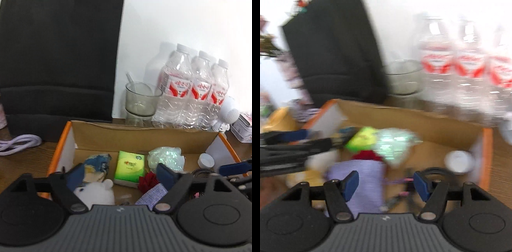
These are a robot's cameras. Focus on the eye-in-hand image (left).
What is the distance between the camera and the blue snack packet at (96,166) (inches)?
9.1

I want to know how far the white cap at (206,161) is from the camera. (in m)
0.284

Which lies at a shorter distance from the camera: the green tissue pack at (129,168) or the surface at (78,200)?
surface at (78,200)

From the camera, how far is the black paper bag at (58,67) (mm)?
213

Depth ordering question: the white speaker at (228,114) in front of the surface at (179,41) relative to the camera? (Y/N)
N.

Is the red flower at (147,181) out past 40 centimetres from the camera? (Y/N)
N.

